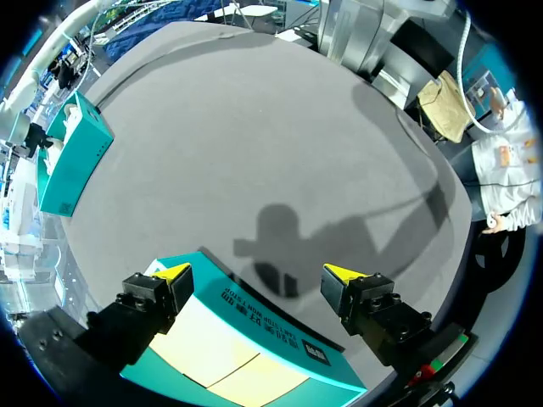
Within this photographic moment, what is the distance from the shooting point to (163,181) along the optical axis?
0.325m

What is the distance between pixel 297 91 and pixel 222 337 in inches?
21.86

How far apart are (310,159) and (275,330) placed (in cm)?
29.9

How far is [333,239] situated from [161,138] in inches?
16.63

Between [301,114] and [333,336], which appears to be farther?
[301,114]

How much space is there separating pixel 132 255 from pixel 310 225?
37.4 centimetres

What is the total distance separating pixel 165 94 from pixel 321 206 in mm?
485

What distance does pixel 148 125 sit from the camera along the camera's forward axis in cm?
35.1

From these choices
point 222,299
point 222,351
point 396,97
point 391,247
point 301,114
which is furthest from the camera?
point 396,97

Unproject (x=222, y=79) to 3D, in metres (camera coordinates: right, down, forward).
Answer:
(-0.112, -0.320, 0.374)

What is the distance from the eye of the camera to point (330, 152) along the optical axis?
0.334 m

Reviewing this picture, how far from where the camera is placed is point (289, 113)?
0.350m

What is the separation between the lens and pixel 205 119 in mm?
349

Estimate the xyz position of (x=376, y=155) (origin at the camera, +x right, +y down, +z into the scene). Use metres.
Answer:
(0.244, -0.105, 0.333)

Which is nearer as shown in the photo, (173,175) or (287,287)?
(287,287)

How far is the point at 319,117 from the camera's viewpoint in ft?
1.145

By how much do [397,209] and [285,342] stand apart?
0.334 meters

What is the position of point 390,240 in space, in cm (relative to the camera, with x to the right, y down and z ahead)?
(25.8, 7.7, 30.1)

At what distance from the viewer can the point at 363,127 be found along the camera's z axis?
0.346 meters

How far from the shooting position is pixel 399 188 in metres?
0.320

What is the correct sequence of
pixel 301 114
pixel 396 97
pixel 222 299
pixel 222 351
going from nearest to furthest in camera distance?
pixel 222 299, pixel 222 351, pixel 301 114, pixel 396 97

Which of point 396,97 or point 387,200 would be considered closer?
point 387,200

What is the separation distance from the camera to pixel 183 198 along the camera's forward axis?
31.9 centimetres
